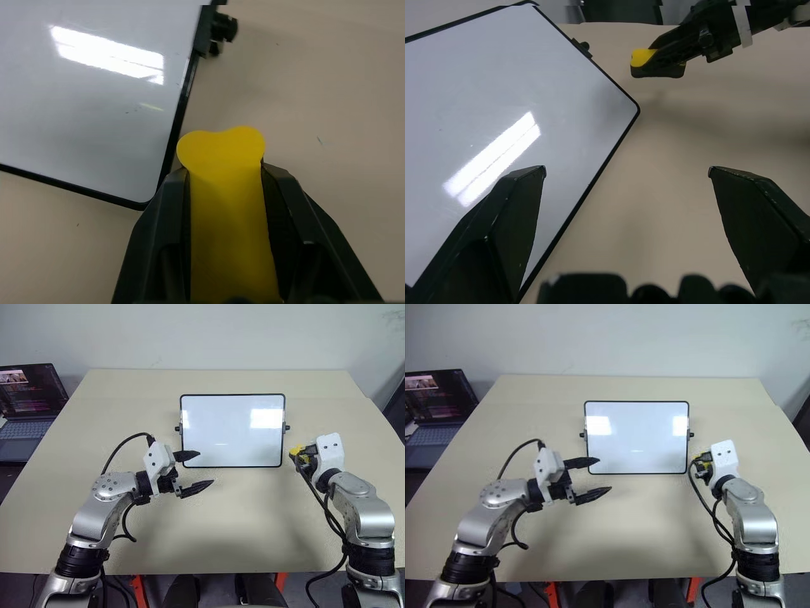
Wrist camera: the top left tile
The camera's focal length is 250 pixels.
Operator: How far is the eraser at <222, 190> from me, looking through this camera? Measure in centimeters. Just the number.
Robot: 8.9
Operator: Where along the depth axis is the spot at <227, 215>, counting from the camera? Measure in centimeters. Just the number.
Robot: 8.5
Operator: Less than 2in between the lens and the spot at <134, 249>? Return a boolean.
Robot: false
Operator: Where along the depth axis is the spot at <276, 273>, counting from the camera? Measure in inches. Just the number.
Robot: 3.0
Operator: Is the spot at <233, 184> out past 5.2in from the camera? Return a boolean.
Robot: false
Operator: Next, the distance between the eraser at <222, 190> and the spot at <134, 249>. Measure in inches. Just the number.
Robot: 1.5
